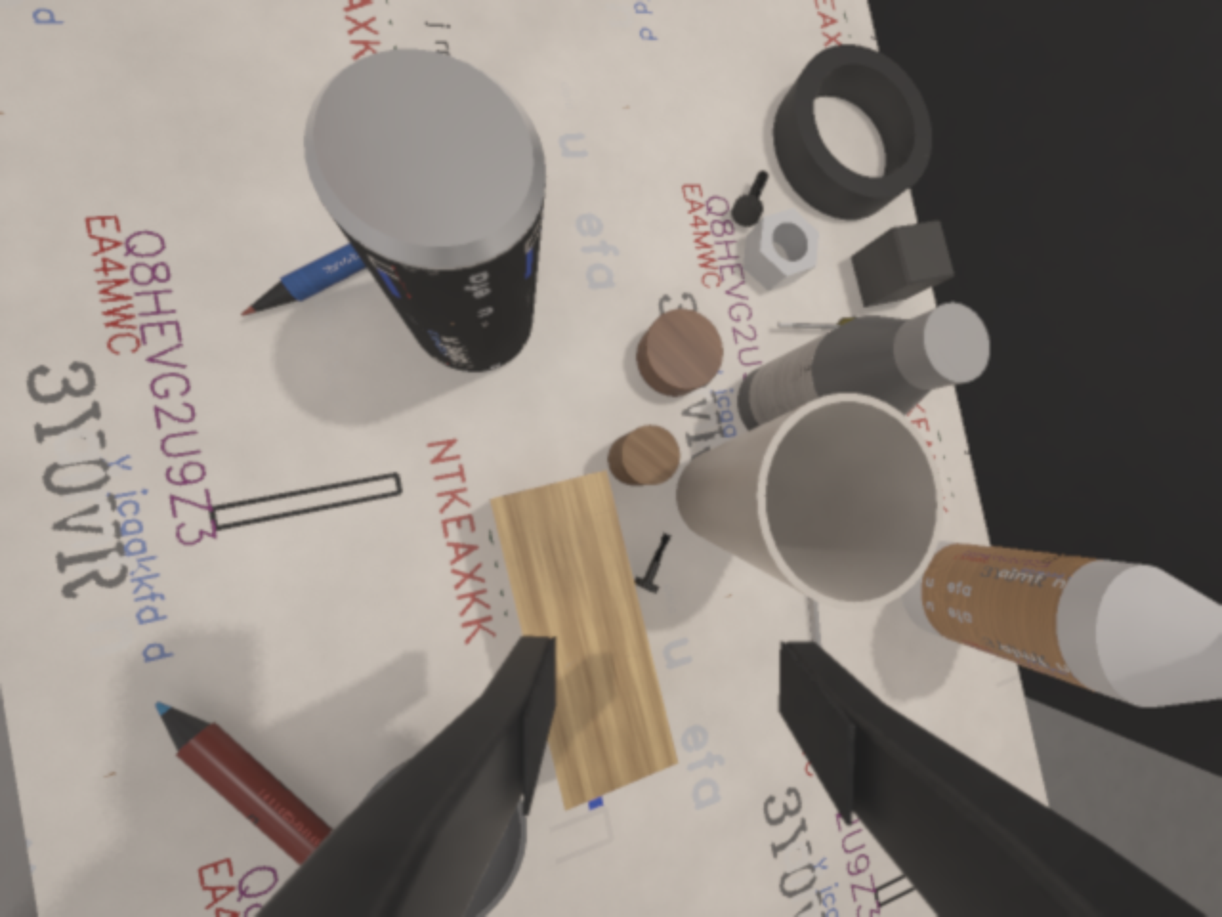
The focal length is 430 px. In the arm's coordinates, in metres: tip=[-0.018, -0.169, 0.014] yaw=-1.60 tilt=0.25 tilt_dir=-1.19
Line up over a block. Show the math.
Block: at (592, 629)
Going straight down, the gripper lands at: (608, 600)
Error right in the image ≈ -0.007 m
Error up in the image ≈ -0.013 m
Image right, in the arm's axes = (cos(yaw), sin(yaw)) = (cos(-1.60), sin(-1.60)) = (-0.029, -1.000)
Image up, in the arm's axes = (-sin(yaw), cos(yaw)) = (1.000, -0.029)
Move = error right * image right + error up * image up = -0.007 * (-0.029, -1.000) + (-0.013) * (1.000, -0.029) = (-0.013, 0.007) m
New position = tip + move = (-0.018, -0.169) + (-0.013, 0.007) = (-0.031, -0.162) m
Distance to move = sqrt((-0.013)^2 + 0.007^2) = 0.015 m
Lined up already (within 0.02 m)? 0.015 < 0.02, so yes
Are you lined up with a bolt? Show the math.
Bolt: at (653, 568)
Going straight down, the gripper lands at: (608, 600)
Error right in the image ≈ 0.034 m
Error up in the image ≈ 0.008 m
Image right, in the arm's axes = (cos(yaw), sin(yaw)) = (cos(-1.60), sin(-1.60)) = (-0.029, -1.000)
Image up, in the arm's axes = (-sin(yaw), cos(yaw)) = (1.000, -0.029)
Move = error right * image right + error up * image up = 0.034 * (-0.029, -1.000) + 0.008 * (1.000, -0.029) = (0.007, -0.034) m
New position = tip + move = (-0.018, -0.169) + (0.007, -0.034) = (-0.011, -0.203) m
Distance to move = sqrt(0.007^2 + (-0.034)^2) = 0.035 m
Lined up (within 0.02 m)? 0.035 >= 0.02, so no
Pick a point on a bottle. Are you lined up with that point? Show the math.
Bottle: at (871, 363)
Going straight down, the gripper lands at: (608, 600)
Error right in the image ≈ 0.098 m
Error up in the image ≈ 0.105 m
Image right, in the arm's axes = (cos(yaw), sin(yaw)) = (cos(-1.60), sin(-1.60)) = (-0.029, -1.000)
Image up, in the arm's axes = (-sin(yaw), cos(yaw)) = (1.000, -0.029)
Move = error right * image right + error up * image up = 0.098 * (-0.029, -1.000) + 0.105 * (1.000, -0.029) = (0.102, -0.101) m
New position = tip + move = (-0.018, -0.169) + (0.102, -0.101) = (0.084, -0.270) m
Distance to move = sqrt(0.102^2 + (-0.101)^2) = 0.144 m
Lined up (within 0.02 m)? 0.144 >= 0.02, so no
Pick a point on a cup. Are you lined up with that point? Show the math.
Cup: at (823, 501)
Going straight down, the gripper lands at: (608, 600)
Error right in the image ≈ 0.108 m
Error up in the image ≈ 0.048 m
Image right, in the arm's axes = (cos(yaw), sin(yaw)) = (cos(-1.60), sin(-1.60)) = (-0.029, -1.000)
Image up, in the arm's axes = (-sin(yaw), cos(yaw)) = (1.000, -0.029)
Move = error right * image right + error up * image up = 0.108 * (-0.029, -1.000) + 0.048 * (1.000, -0.029) = (0.045, -0.109) m
New position = tip + move = (-0.018, -0.169) + (0.045, -0.109) = (0.027, -0.278) m
Distance to move = sqrt(0.045^2 + (-0.109)^2) = 0.118 m
Lined up (within 0.02 m)? 0.118 >= 0.02, so no
